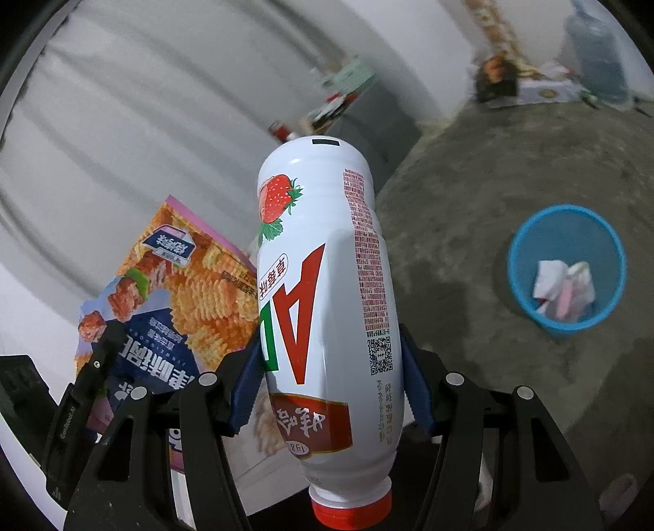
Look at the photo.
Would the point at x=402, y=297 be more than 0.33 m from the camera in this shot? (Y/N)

Y

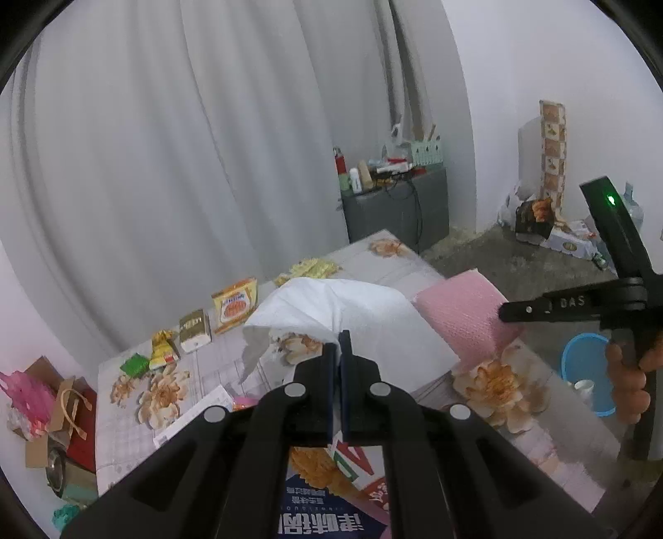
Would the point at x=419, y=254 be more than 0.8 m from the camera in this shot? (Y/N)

Y

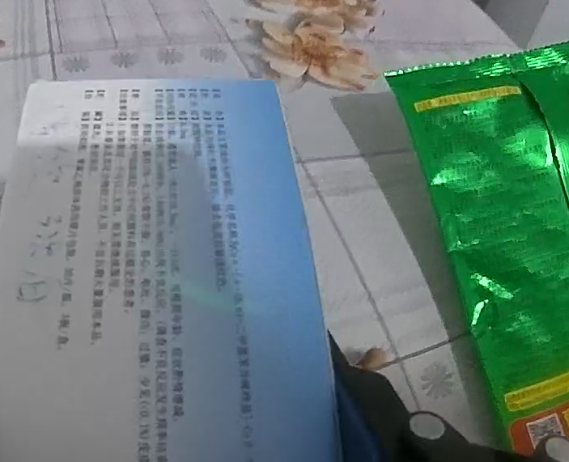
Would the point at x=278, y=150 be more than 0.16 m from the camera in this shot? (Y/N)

N

